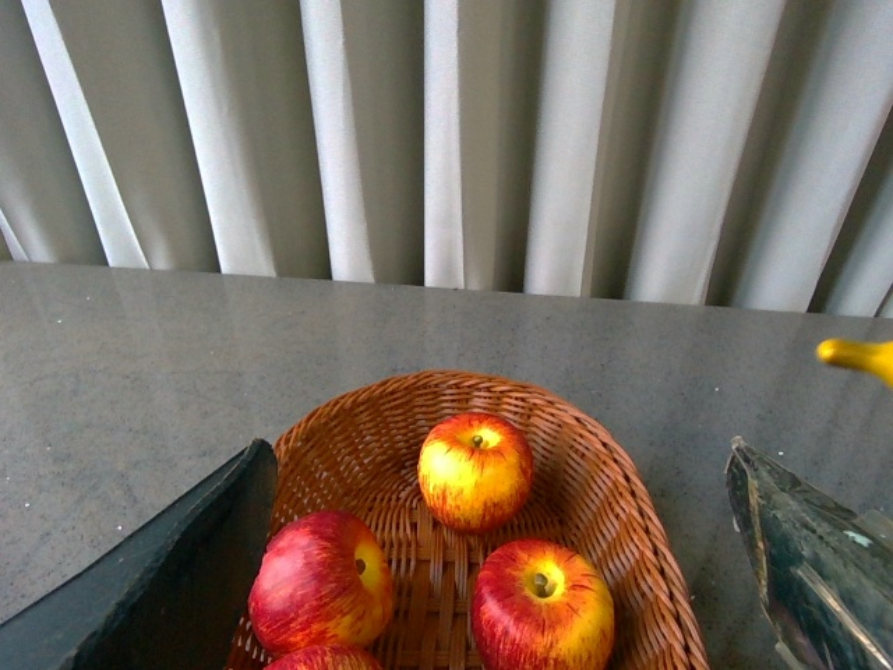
Along the tool axis, the wicker basket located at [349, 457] sits beyond the tool tip by 22.8 cm.
Seen from the wrist camera, the wicker basket is offset from the fingertips by 7.7 cm to the left.
